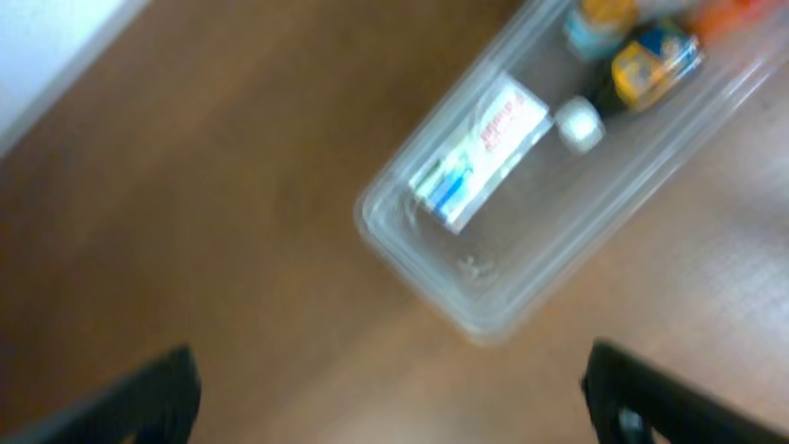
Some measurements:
To bring the tool in line with the container at (486, 271), nudge it right.
Only counting the approach direction, the container at (486, 271) is forward of the fingertip plane by 240 millimeters.
